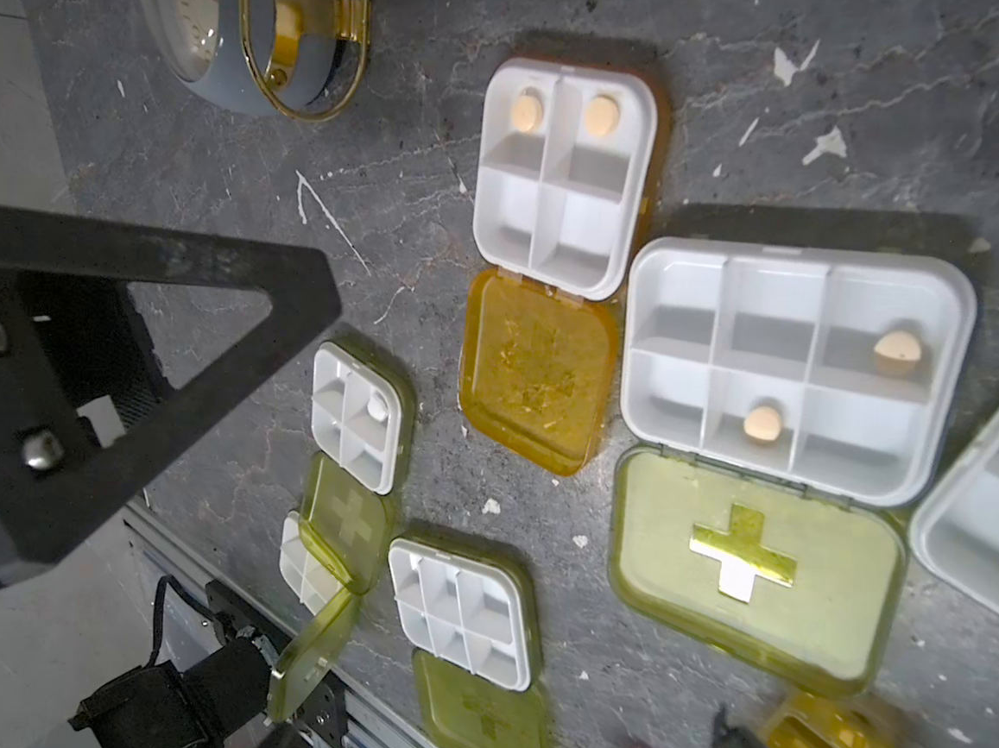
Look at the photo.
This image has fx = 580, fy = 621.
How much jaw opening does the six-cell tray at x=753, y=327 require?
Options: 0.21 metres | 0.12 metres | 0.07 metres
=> 0.07 metres
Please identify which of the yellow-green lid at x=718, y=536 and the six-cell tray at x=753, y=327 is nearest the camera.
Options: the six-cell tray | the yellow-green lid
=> the six-cell tray
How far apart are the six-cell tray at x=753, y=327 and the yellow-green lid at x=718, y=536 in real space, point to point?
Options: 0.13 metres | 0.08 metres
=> 0.08 metres
